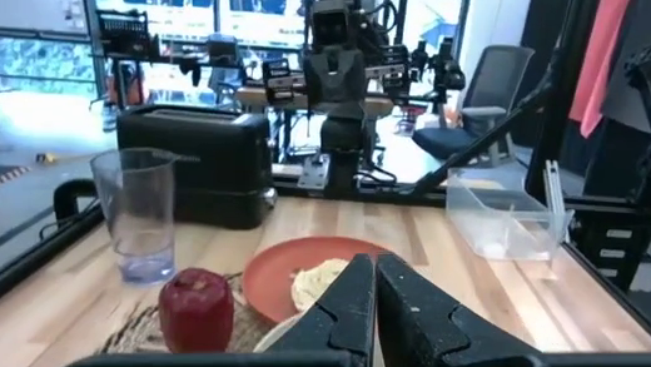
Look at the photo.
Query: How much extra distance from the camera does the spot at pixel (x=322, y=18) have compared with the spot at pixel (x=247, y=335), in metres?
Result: 0.09
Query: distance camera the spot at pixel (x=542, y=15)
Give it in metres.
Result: 4.03
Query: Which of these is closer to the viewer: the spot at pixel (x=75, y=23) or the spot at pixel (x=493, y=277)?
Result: spot at pixel (x=493, y=277)
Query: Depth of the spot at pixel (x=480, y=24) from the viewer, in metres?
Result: 4.26
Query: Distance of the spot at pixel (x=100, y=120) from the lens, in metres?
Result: 4.43
